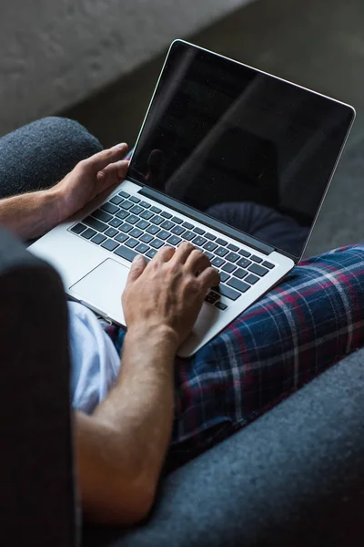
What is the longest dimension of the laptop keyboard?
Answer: 26 centimeters
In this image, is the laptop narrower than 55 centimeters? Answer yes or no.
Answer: Yes
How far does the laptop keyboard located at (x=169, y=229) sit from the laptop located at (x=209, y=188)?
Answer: 8 centimeters
